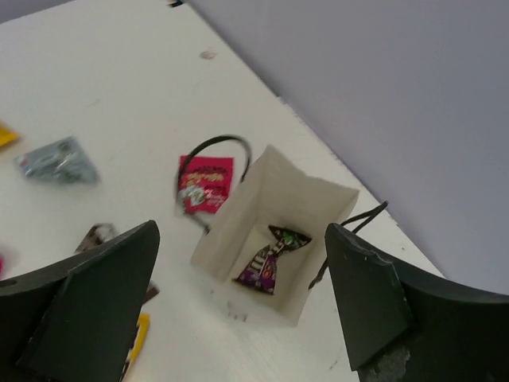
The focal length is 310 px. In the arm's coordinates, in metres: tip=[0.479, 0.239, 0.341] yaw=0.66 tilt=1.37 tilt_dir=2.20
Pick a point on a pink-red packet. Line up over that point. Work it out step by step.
Pink-red packet: pixel (205, 182)
Going straight down, the gripper lands at: (216, 312)
Offset right in the image ≈ -0.030 m
Offset up in the image ≈ 0.192 m
Image right, in the arm's axes = (cos(yaw), sin(yaw)) = (cos(0.66), sin(0.66)) = (0.790, 0.613)
Image up, in the arm's axes = (-sin(yaw), cos(yaw)) = (-0.613, 0.790)
Move = offset right × image right + offset up × image up = -0.030 × (0.790, 0.613) + 0.192 × (-0.613, 0.790) = (-0.141, 0.133) m
Target = tip + move = (0.479, 0.239) + (-0.141, 0.133) = (0.338, 0.372) m
Length of the move = √((-0.141)² + 0.133²) = 0.194 m
Already lined up (within 0.02 m)? 0.194 ≥ 0.02, so no
